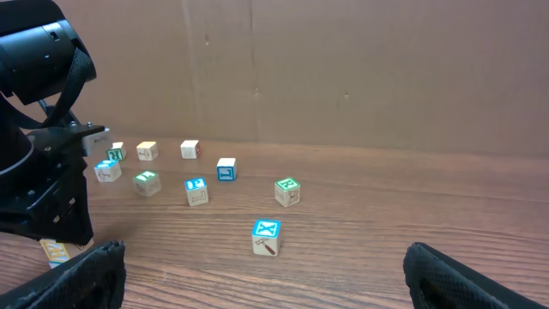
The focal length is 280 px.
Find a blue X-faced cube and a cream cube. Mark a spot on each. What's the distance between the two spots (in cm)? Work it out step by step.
Blue X-faced cube: pixel (227, 162), depth ≈ 49.3 cm
Cream cube: pixel (147, 185), depth ≈ 45.3 cm
Offset across the image ≈ 13.0 cm
Depth offset = 49.3 − 45.3 = 4.0 cm
Total distance = √(offset across the image² + depth offset²) = √(13.0² + 4.0²) = 13.6 cm
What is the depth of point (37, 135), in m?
0.262
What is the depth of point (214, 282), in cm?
30.3
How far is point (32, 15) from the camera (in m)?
0.203
